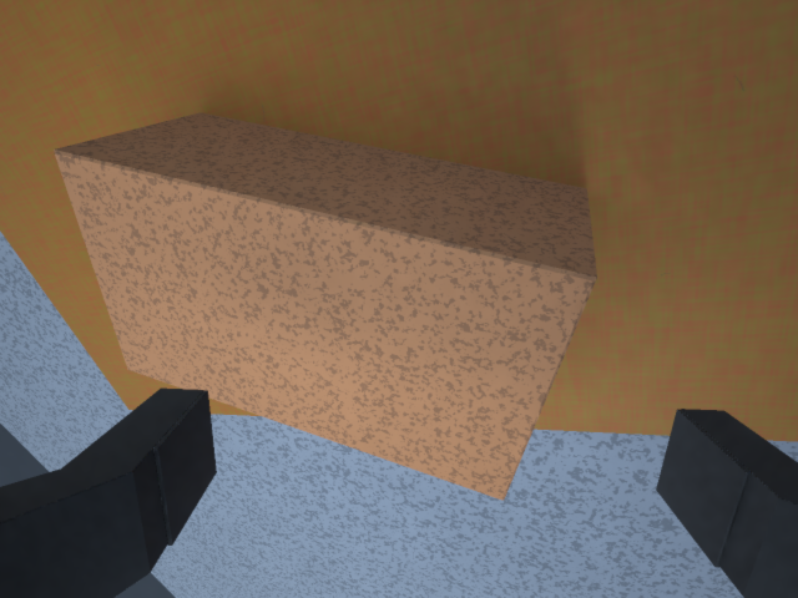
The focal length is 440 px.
The axial distance from the jaws to the surface at (717, 586) is 100 mm.
The side offset from the fingertips to the surface at (284, 406) works out to 52 mm left.
The Euclidean distance from the gripper fingertips to the box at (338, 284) is 52 mm.
